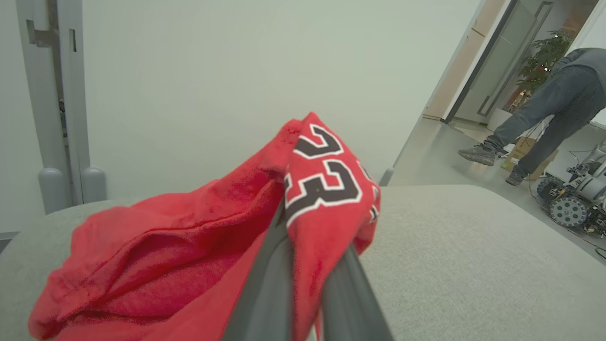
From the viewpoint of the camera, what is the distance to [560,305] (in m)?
0.395

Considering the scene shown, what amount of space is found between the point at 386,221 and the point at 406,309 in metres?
0.161

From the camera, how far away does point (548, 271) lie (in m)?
0.471

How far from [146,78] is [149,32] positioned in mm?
81

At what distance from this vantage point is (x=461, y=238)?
472 mm

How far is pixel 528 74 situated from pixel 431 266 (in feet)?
16.214

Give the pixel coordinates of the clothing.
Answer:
(171, 240)

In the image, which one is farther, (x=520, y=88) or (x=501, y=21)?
(x=520, y=88)

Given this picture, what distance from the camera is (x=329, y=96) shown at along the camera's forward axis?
69.4 centimetres

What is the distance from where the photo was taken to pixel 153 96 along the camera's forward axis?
1.627 ft

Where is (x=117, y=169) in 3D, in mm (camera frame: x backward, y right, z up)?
(-541, -398, 1)

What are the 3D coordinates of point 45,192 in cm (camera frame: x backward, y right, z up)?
(-48.7, -51.4, -4.4)

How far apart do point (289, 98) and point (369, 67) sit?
0.805 feet

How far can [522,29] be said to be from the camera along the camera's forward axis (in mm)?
3367

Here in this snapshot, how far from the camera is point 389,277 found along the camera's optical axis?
32.9 centimetres

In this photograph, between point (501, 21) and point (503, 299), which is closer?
point (503, 299)

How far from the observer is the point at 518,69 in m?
3.804

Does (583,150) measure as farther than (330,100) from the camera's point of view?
Yes
